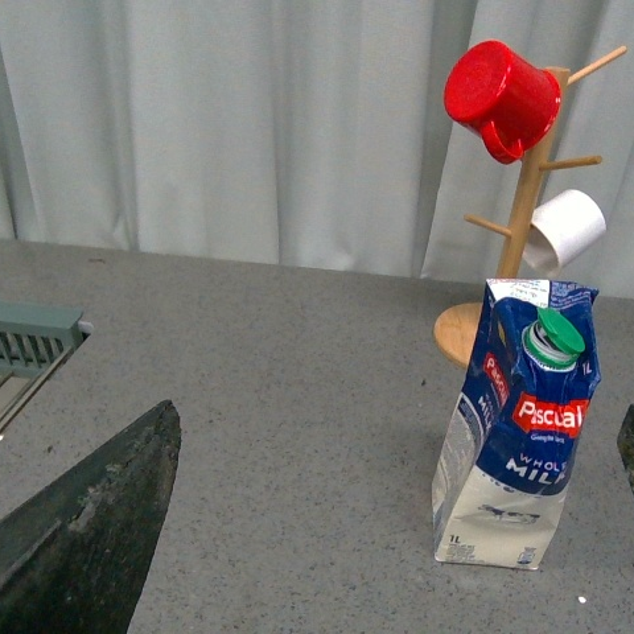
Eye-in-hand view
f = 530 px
Measured side to side, is the red cup near x=507, y=99 larger than 5 centimeters? Answer: Yes
what is distance between the smooth green plastic cap near x=565, y=337 and the red cup near x=507, y=99
Roughly is fine. Answer: Approximately 21 centimeters.
